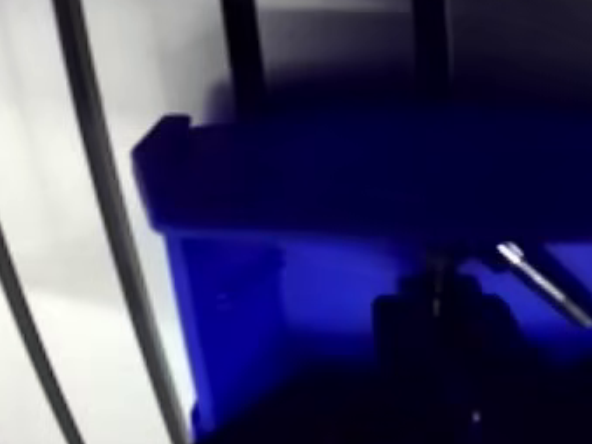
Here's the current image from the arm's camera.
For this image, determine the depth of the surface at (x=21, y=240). About 0.217 m
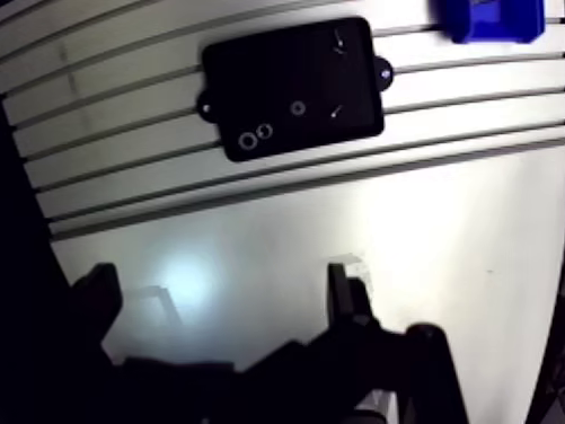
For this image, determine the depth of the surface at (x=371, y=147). About 0.547 m
